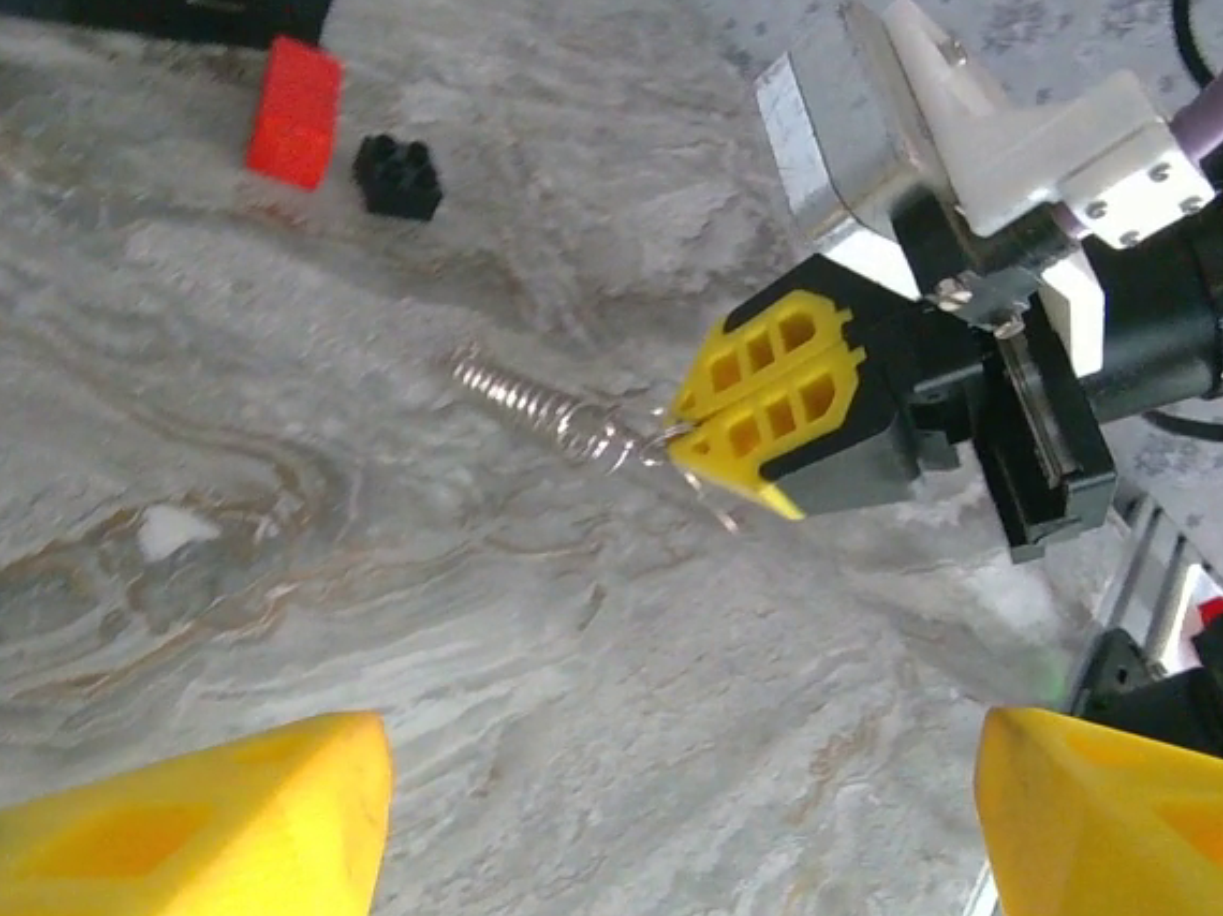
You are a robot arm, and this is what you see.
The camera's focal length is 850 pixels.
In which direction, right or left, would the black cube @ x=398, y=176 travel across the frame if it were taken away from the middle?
Left
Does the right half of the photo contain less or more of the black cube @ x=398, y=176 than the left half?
Less
